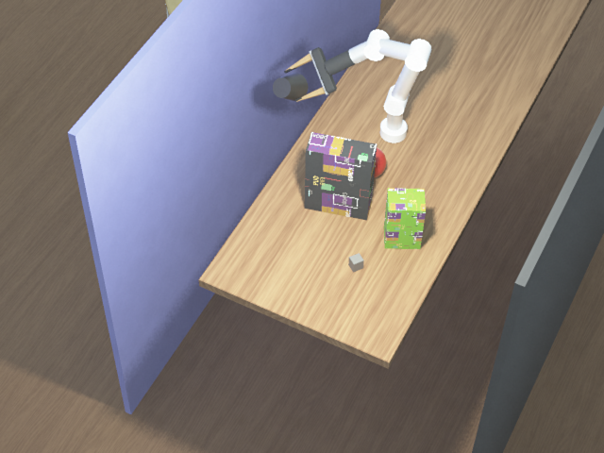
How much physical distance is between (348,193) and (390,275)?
0.223 m

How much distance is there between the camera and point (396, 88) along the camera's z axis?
3034 millimetres

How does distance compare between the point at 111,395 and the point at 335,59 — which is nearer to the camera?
the point at 335,59

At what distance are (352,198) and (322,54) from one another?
0.412 metres

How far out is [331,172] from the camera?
2.895m

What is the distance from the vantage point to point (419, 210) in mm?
2834

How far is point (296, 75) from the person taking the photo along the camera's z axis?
316.7cm

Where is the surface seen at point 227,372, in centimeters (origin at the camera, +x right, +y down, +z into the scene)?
(-22.9, 45.0, 373.5)

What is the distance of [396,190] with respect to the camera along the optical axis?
2.872 metres

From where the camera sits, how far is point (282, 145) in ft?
13.077

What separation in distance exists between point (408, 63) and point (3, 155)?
1.884 meters

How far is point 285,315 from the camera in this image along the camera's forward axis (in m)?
2.825

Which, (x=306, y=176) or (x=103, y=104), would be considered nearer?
(x=103, y=104)

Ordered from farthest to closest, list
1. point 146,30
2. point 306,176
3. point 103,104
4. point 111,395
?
point 146,30
point 111,395
point 306,176
point 103,104

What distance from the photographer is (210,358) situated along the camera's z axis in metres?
3.766

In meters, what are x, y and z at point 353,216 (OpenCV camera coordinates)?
(0.128, -0.025, 3.005)

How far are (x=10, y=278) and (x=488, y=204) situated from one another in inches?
64.02
